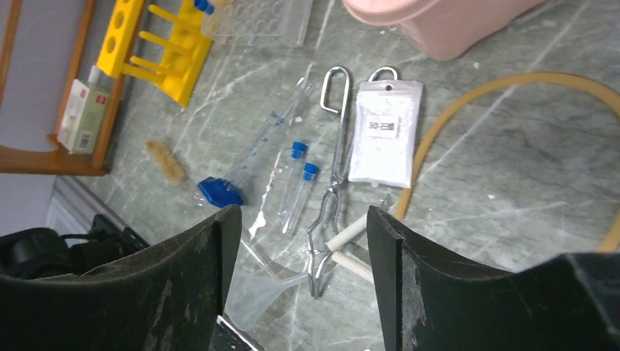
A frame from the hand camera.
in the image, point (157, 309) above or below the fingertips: below
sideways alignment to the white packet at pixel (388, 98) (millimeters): 71 right
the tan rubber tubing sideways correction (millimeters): 190 right
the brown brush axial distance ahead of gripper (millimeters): 235
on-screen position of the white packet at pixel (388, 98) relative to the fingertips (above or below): above
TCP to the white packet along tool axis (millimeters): 156
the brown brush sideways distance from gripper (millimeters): 221 left
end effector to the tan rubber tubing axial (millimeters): 116
